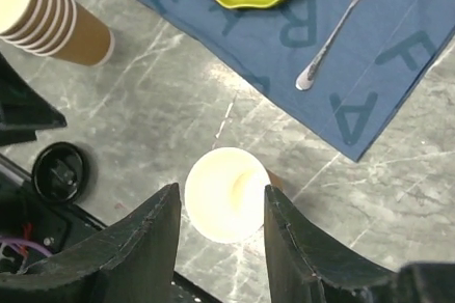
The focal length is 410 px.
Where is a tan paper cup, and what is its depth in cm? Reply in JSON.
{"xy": [228, 181], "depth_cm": 41.0}
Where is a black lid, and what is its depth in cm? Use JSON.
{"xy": [58, 177], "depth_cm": 57.4}
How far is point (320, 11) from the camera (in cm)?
45.9
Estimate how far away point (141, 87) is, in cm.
54.8
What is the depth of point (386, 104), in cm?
42.1
